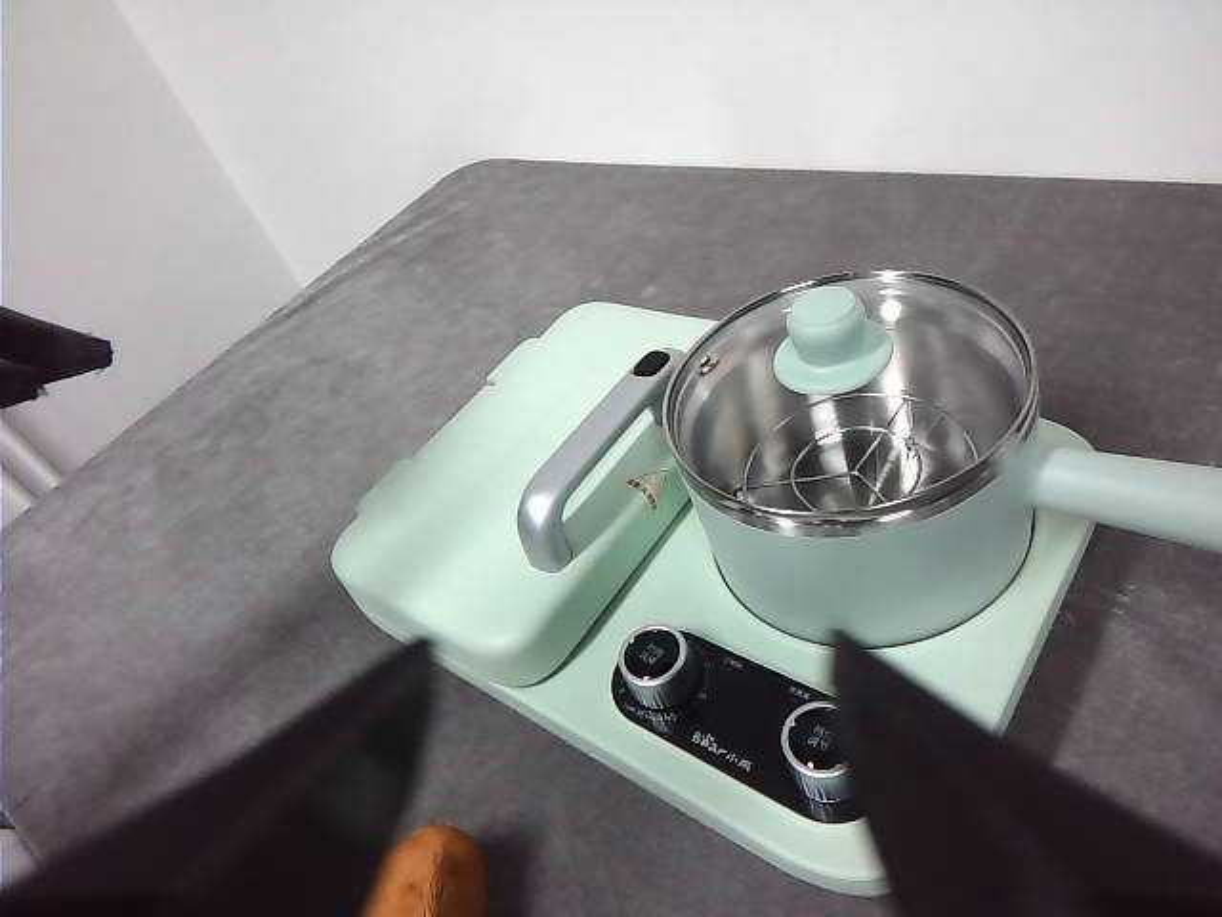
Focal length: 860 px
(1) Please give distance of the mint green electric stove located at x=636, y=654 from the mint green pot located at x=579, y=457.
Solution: approximately 98 millimeters
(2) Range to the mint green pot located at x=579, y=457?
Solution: approximately 422 millimeters
